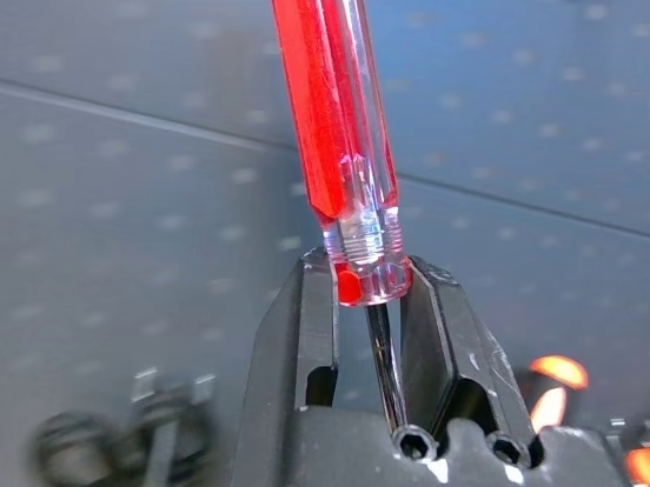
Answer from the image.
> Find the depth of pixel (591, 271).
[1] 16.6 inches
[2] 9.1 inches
[2]
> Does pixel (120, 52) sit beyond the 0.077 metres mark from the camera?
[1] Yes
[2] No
[1]
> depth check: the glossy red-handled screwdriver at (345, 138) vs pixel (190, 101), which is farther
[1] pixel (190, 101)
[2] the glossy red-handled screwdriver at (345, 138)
[1]
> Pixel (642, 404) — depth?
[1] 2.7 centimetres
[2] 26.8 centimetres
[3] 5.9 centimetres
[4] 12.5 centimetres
[2]
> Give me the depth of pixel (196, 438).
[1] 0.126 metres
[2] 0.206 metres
[2]
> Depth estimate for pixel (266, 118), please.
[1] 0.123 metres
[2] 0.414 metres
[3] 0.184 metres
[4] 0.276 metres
[3]
